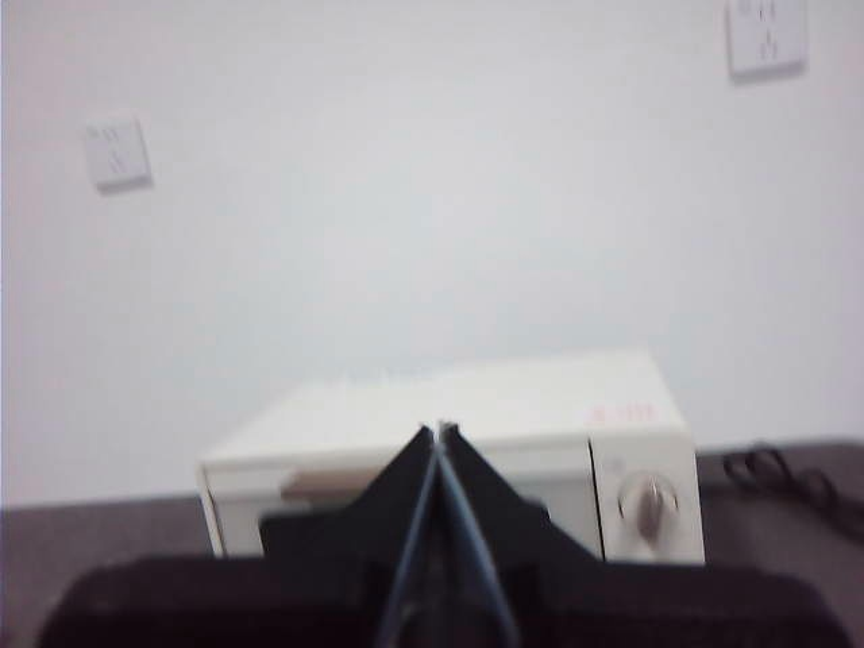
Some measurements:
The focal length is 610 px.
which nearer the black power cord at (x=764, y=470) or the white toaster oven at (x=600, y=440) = white toaster oven
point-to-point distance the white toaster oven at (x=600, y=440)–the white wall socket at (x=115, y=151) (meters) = 0.780
